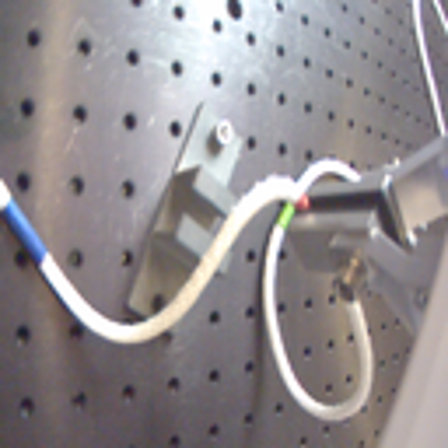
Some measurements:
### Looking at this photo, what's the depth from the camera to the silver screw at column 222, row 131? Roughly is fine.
approximately 19 centimeters

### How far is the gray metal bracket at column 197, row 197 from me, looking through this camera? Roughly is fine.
approximately 16 centimeters

